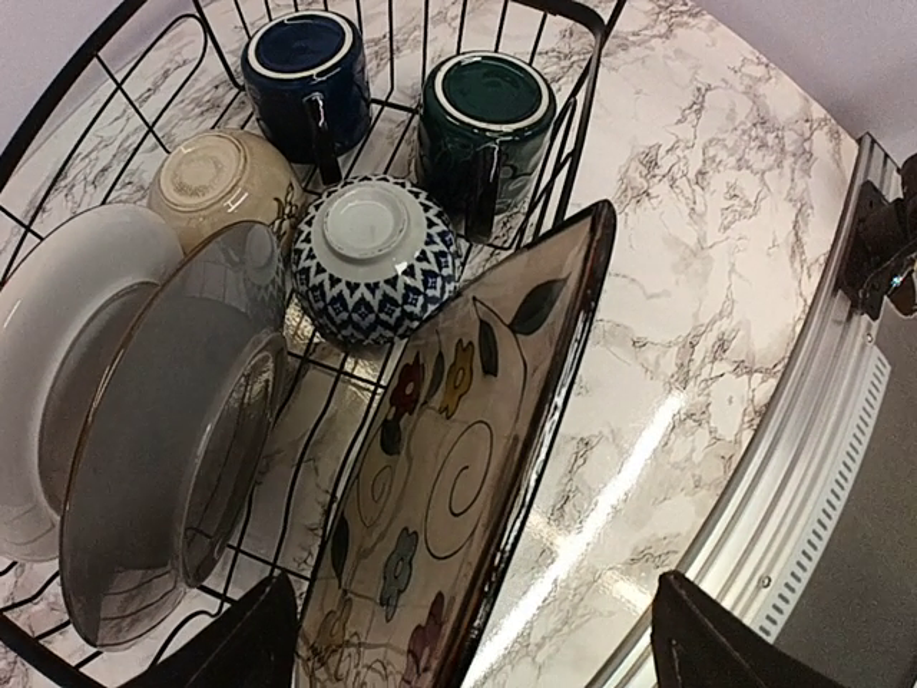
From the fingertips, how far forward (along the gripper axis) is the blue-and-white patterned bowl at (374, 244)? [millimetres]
203 mm

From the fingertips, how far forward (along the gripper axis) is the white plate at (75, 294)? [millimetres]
83 mm

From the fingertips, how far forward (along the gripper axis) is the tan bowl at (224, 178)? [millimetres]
213 mm

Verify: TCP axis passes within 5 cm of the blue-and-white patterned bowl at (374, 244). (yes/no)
no

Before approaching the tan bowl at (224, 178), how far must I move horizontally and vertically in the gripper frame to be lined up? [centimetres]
left by 14.9 cm, up by 7.7 cm

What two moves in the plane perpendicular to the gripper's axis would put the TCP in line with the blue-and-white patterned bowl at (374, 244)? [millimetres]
left by 54 mm, up by 33 mm

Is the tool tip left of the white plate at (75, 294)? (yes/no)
no

